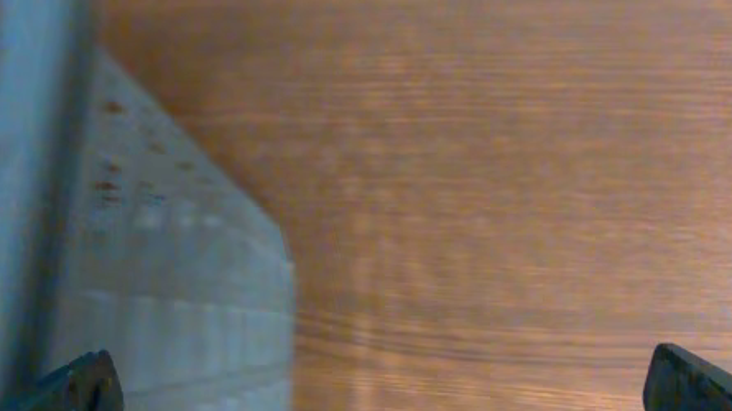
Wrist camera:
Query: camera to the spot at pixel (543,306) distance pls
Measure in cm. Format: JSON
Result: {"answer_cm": 34.1}
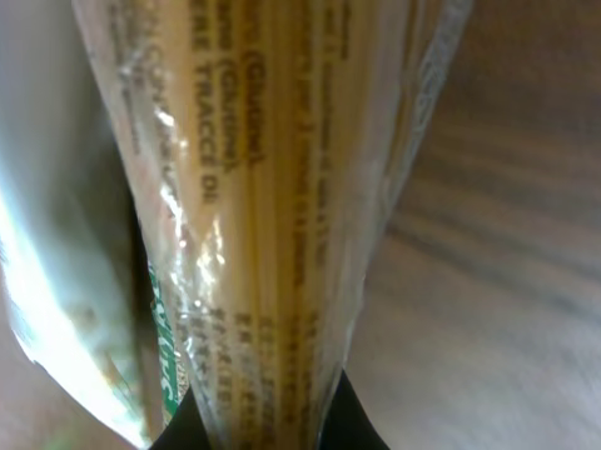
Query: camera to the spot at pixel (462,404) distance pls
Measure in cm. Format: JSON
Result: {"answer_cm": 12.3}
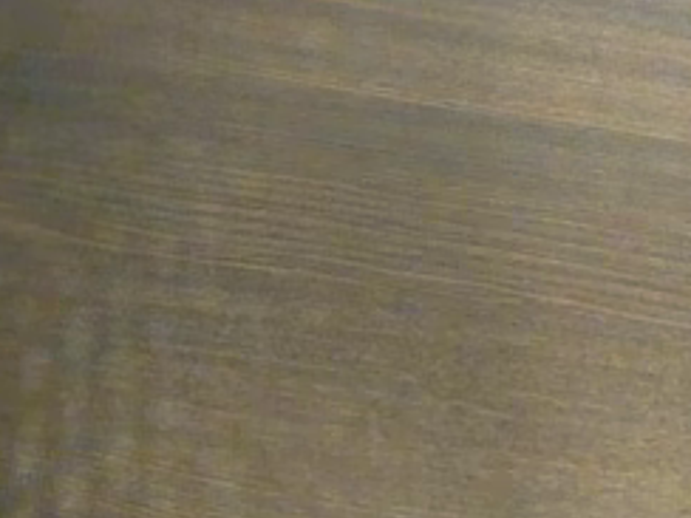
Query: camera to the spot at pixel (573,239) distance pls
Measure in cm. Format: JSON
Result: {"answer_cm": 45.1}
